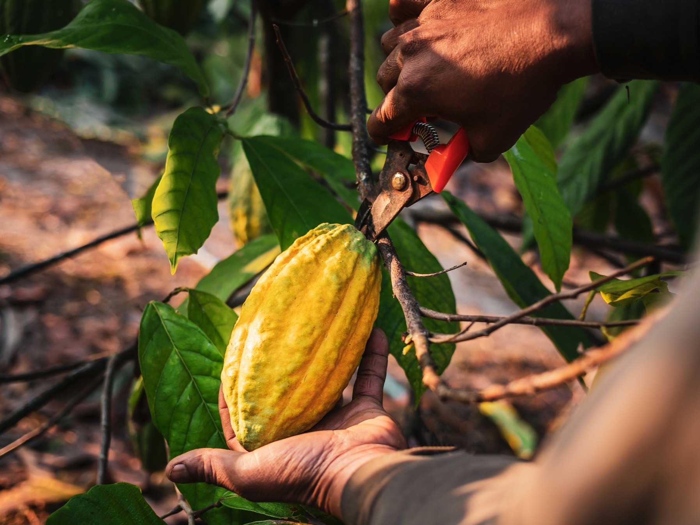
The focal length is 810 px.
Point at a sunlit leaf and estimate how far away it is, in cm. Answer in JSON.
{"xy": [519, 278], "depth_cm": 69.6}
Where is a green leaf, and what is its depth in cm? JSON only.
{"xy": [425, 296], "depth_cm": 62.8}
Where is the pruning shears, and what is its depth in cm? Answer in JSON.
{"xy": [409, 175], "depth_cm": 55.2}
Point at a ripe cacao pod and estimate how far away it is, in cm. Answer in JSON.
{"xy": [301, 334], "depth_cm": 50.4}
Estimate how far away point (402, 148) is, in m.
0.565
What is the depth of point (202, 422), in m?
0.546
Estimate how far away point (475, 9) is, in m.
0.524
